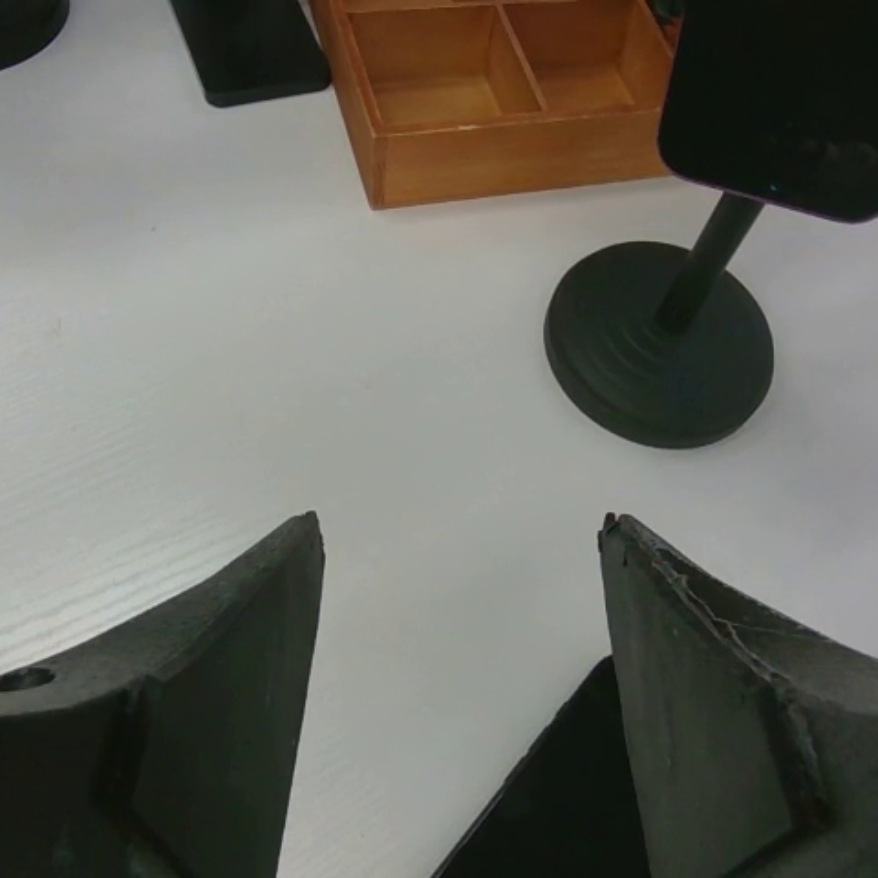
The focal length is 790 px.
depth of the black phone stand located at (659,348): 36.5 cm
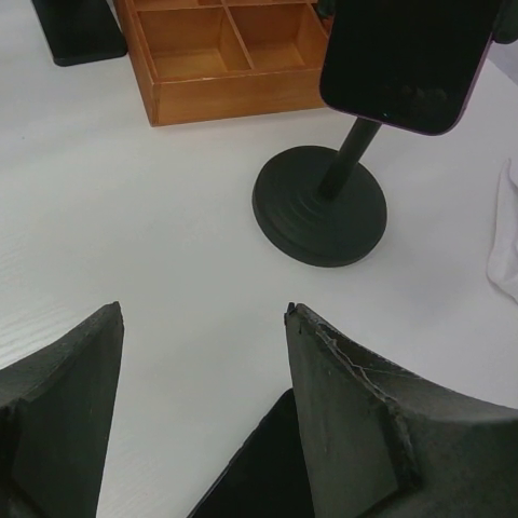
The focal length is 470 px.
depth of the phone located at (410,45): 20.8 cm
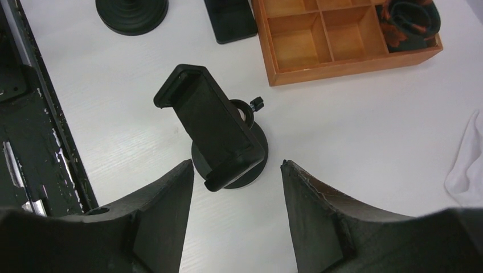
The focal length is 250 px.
depth of the tray located at (322,42): 37.3 cm
